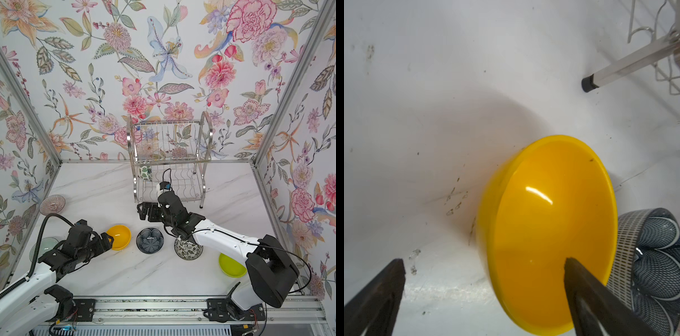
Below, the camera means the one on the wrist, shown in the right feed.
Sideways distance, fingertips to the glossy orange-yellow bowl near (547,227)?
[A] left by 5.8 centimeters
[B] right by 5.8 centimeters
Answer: [B]
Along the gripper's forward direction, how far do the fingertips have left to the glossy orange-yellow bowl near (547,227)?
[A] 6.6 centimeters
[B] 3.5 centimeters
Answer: [A]
